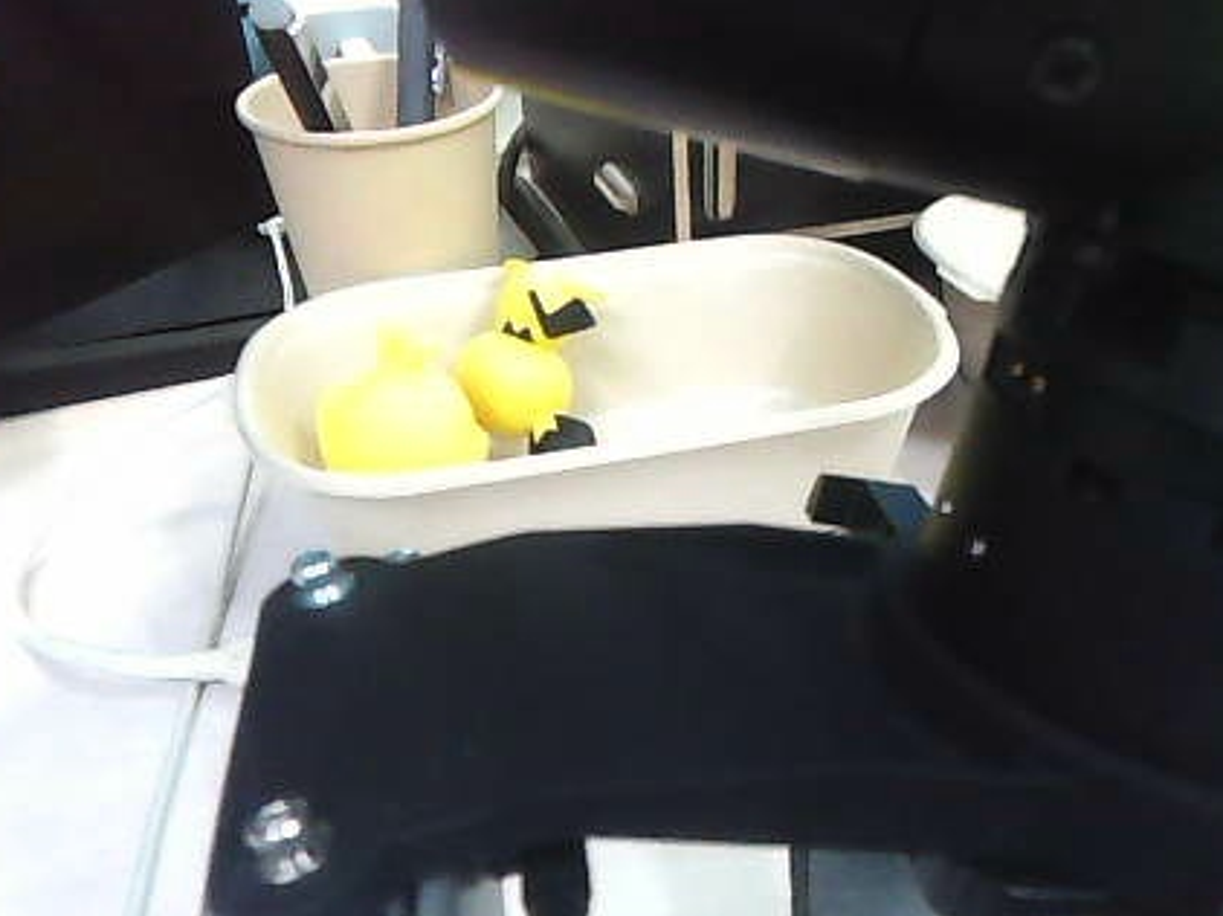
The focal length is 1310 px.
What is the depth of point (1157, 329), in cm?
11.4
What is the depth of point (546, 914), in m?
0.13
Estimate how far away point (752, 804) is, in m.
0.12
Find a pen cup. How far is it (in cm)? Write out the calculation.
Location: (383, 195)
Endpoints: (270, 186), (493, 148)
Apparent size = sqrt((493 - 270)^2 + (186 - 148)^2) = 226 px
True size: about 6.3 cm
Distance from the camera = focal length * true size / apparent size = 1310 * 6.3 / 226 = 36.5 cm
